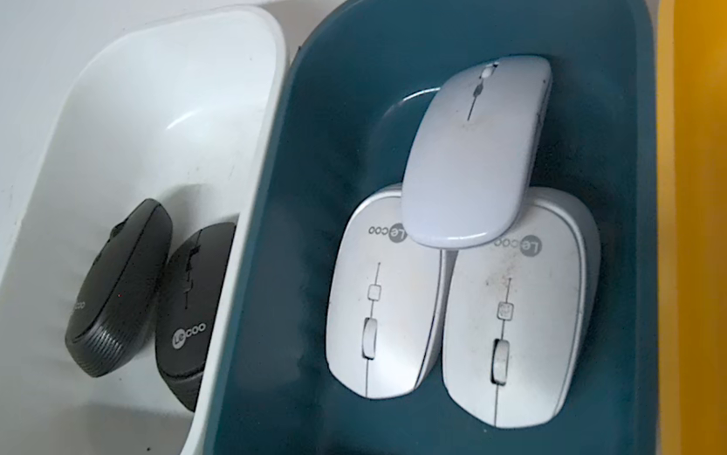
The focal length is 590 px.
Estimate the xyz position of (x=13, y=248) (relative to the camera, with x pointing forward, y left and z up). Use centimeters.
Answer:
(34.3, 18.5, -1.1)

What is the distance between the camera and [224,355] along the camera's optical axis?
247mm

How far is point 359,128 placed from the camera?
1.051 feet

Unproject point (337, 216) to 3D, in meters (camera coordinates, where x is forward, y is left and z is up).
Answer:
(0.304, 0.011, 0.005)

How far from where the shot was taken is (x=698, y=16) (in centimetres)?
22.3

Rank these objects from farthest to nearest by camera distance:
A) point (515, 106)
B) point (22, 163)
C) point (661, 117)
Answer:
point (22, 163), point (515, 106), point (661, 117)

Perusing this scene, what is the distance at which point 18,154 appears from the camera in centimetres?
50.8

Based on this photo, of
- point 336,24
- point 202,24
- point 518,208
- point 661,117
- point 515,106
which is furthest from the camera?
point 202,24

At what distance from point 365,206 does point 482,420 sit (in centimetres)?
10.7

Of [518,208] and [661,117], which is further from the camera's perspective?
[518,208]

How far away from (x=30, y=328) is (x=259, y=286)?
0.17 meters

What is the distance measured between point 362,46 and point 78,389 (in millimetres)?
249

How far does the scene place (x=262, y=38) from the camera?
337 mm

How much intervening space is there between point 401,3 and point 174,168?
19.9 centimetres

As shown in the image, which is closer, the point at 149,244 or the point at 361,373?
the point at 361,373

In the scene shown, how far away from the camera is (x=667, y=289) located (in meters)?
0.17

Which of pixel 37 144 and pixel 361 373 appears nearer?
pixel 361 373

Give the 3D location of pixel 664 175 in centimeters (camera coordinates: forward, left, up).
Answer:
(18.4, -10.0, 1.6)

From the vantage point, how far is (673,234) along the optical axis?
0.17 meters

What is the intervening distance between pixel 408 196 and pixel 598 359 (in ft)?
0.34

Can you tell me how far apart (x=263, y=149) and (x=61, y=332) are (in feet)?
0.57

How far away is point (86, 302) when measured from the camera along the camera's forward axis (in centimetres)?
35.2

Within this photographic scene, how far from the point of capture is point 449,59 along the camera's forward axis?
0.30 meters
